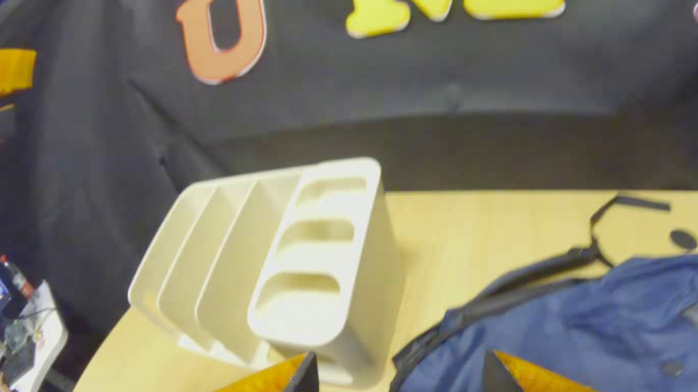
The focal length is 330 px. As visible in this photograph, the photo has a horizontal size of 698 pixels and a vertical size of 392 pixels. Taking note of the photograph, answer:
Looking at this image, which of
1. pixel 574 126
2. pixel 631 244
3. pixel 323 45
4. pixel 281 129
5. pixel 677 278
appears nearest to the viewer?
pixel 677 278

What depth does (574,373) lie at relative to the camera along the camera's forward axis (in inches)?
8.32

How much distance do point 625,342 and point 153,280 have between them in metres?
0.57

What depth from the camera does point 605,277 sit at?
29.8cm

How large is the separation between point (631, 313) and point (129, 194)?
1.15 meters

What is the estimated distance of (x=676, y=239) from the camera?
33.3 cm

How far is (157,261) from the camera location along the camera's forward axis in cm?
40.6

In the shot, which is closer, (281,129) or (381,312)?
(381,312)

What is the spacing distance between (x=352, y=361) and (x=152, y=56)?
98.1 cm

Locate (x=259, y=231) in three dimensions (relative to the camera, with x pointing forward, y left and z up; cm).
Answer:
(41.8, 11.5, -4.7)

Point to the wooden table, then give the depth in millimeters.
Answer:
(482, 244), 481 millimeters

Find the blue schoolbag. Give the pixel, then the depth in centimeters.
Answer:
[592,354], 21.9 centimeters

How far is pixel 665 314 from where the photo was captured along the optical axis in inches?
8.42

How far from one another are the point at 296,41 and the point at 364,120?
9.29 inches

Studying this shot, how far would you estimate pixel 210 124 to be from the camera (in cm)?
80.9

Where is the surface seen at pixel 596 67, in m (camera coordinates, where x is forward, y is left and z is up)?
(0.369, -0.355, 0.241)

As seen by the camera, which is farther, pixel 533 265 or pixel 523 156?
pixel 523 156

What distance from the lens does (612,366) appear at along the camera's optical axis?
0.653 ft

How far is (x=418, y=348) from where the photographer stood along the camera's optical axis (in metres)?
0.30

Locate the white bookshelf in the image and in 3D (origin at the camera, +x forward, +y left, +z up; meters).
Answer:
(298,271), at (0.320, 0.051, -0.082)
